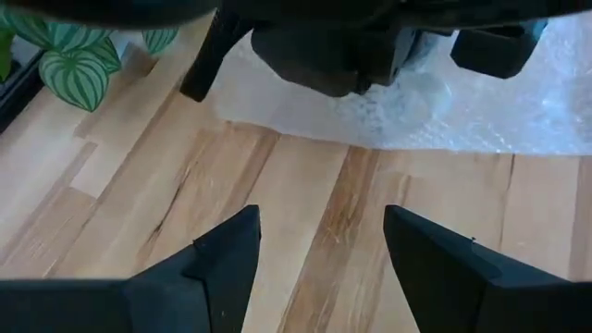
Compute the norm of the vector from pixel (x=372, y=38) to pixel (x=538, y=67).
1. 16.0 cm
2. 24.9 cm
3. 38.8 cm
2
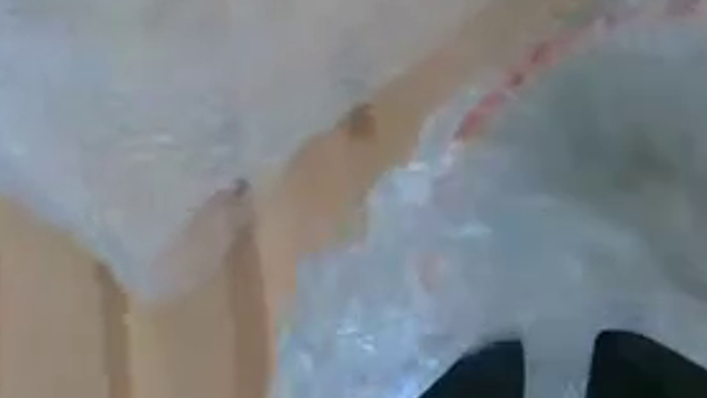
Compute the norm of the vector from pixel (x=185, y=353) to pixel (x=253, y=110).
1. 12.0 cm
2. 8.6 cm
2
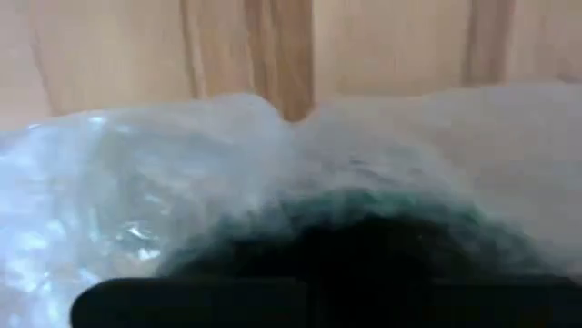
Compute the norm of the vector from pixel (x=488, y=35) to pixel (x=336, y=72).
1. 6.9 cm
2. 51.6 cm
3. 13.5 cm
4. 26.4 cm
1
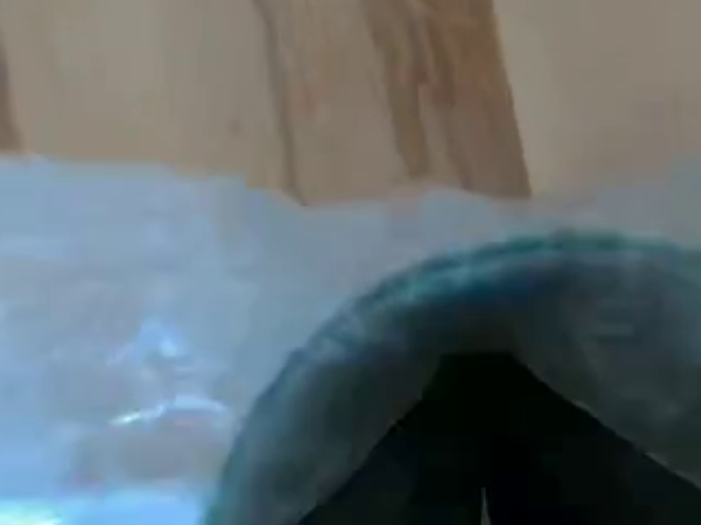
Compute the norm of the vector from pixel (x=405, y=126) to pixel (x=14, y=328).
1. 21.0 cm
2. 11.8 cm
2
